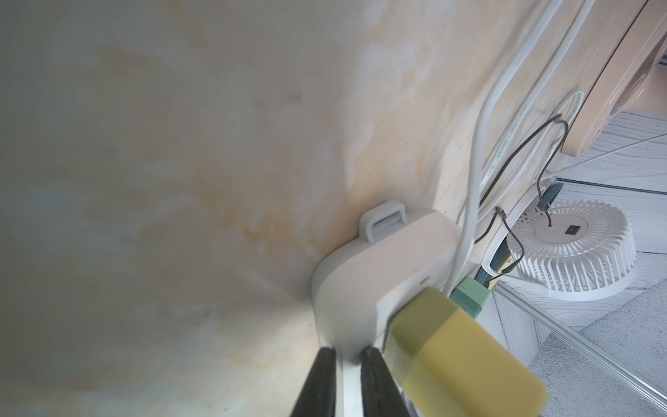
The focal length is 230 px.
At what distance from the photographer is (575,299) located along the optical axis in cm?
29.2

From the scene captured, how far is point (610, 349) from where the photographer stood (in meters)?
0.64

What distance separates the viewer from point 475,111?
0.11 metres

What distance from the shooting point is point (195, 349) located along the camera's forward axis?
7.4 cm

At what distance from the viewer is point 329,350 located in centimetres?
8.8

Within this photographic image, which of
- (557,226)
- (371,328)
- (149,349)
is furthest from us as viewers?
(557,226)

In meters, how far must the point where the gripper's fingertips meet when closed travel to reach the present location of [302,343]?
0.04

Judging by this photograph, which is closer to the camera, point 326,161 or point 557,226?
point 326,161

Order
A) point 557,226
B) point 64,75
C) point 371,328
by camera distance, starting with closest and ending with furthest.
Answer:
point 64,75
point 371,328
point 557,226

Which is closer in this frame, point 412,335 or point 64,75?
point 64,75

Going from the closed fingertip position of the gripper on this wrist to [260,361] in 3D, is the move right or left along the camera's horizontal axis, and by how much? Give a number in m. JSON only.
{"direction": "left", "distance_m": 0.035}

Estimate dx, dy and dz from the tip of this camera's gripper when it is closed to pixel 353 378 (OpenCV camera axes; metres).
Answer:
(0.006, 0.012, 0.000)

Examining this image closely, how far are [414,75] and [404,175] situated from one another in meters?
0.04

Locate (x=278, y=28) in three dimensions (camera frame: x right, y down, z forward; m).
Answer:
(-0.011, -0.034, 0.045)

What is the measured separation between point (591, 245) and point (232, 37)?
16.24 inches

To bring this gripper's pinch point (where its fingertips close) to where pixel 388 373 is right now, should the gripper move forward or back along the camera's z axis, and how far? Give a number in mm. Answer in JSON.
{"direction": "back", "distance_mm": 20}

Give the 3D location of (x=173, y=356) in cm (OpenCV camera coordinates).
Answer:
(-4.9, 3.9, 7.0)

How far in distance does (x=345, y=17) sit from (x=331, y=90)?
0.047 feet

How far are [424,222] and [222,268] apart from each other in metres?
0.08

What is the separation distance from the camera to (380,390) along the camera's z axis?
0.07 m

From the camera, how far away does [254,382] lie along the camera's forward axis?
10.9cm

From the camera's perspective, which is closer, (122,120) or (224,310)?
(122,120)

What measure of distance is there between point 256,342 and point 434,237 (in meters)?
0.09

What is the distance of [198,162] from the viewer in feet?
0.16

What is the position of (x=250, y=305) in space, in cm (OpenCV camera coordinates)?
(-3.0, 2.9, 8.0)

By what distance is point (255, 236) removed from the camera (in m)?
0.07

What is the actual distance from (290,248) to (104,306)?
0.149ft
